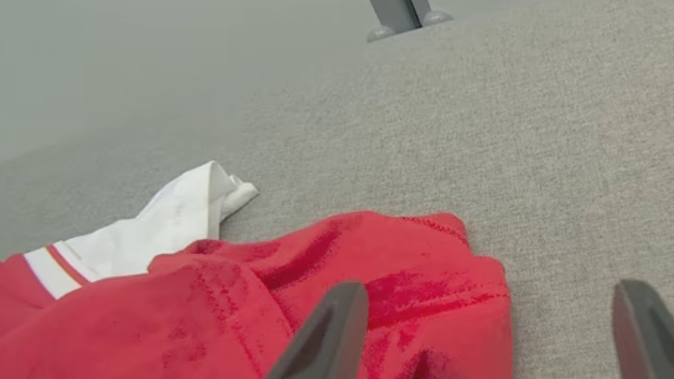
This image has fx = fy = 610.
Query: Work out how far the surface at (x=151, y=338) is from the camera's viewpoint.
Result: 20.4 cm
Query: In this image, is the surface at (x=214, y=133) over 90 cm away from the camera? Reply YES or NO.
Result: NO
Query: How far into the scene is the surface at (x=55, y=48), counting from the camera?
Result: 87.3 cm
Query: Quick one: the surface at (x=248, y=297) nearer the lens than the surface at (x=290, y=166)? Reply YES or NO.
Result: YES
